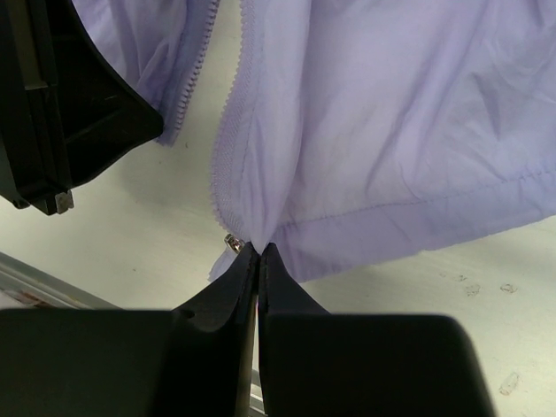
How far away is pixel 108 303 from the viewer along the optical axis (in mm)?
262

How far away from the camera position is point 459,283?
0.560 feet

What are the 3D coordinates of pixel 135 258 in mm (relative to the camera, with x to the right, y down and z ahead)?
(-100, 35, 243)

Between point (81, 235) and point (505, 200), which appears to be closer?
point (505, 200)

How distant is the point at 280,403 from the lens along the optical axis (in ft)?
0.10

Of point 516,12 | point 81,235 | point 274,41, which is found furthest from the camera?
point 81,235

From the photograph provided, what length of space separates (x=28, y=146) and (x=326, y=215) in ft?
0.43

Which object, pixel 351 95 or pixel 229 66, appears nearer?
pixel 351 95

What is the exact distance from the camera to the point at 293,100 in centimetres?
16.6

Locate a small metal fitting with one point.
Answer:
[230,242]

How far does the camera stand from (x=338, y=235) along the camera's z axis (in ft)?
0.60

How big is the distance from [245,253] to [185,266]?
0.12m

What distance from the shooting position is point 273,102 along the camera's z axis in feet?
0.55

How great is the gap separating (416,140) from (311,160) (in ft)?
0.17

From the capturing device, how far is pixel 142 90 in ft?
0.69

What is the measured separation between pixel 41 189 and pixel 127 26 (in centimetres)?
13.0

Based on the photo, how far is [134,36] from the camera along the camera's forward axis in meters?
0.21

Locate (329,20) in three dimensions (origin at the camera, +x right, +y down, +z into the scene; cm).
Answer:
(2.4, -8.7, 16.2)
